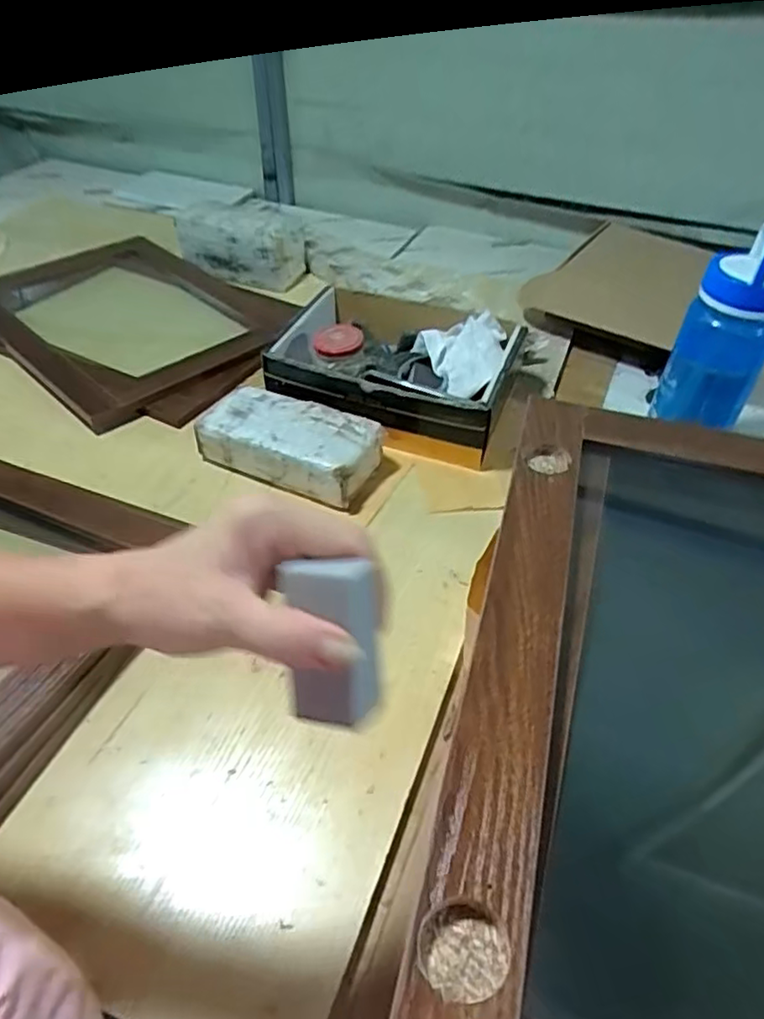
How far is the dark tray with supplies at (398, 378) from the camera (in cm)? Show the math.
Edges: (288, 326), (507, 398)
Actual size ≈ 29.8 cm
Size in the image = √((507 - 288)² + (398 - 326)²) = 231 px
Focal length ≈ 650 px
Depth = focal length · actual size / size in the image = 650 · 29.8 / 231 = 83.9 cm
